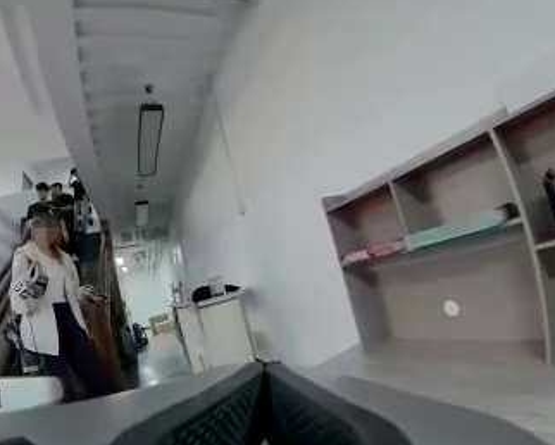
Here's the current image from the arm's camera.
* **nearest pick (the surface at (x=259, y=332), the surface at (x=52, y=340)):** the surface at (x=52, y=340)
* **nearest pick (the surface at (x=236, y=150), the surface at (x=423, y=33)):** the surface at (x=423, y=33)
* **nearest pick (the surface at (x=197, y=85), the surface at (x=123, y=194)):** the surface at (x=197, y=85)
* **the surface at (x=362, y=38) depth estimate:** 2.8 ft
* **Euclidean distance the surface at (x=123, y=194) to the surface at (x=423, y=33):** 13.7 ft
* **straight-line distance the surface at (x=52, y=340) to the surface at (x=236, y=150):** 5.7 ft
